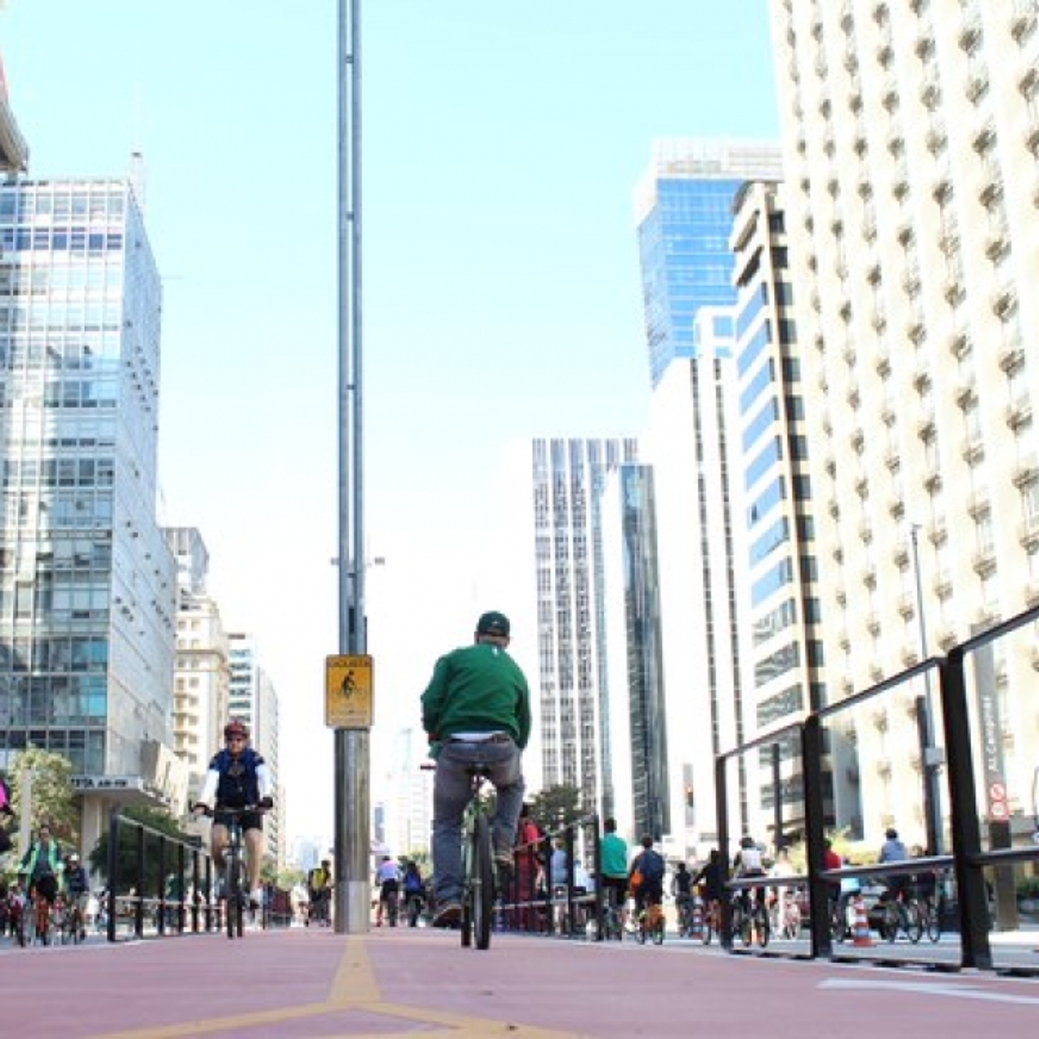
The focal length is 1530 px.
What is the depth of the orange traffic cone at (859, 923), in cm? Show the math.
Edges: (852, 895), (865, 947)
Physical size ≈ 29.9 cm
Apparent size = sqrt((865 - 852)^2 + (947 - 895)^2) = 54 px
Depth = focal length * physical size / apparent size = 1530 * 29.9 / 54 = 847.2 cm
